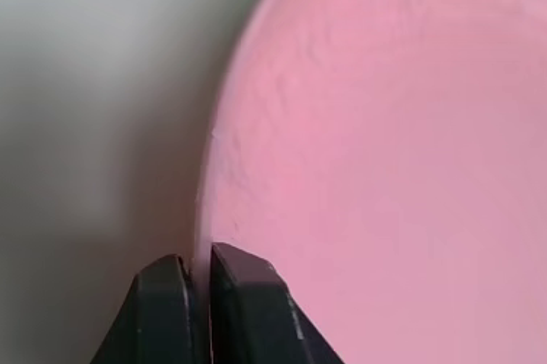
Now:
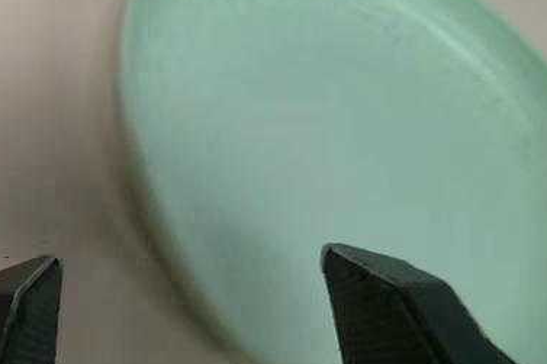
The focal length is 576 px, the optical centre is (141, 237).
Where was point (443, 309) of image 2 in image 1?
on the gripper
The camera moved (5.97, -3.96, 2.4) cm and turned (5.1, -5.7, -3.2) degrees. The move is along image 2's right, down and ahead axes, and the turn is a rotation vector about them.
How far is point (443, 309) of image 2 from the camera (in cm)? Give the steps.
Match in image 1: it moves with the camera, so can't triangulate
Depth ~ 7.1 cm
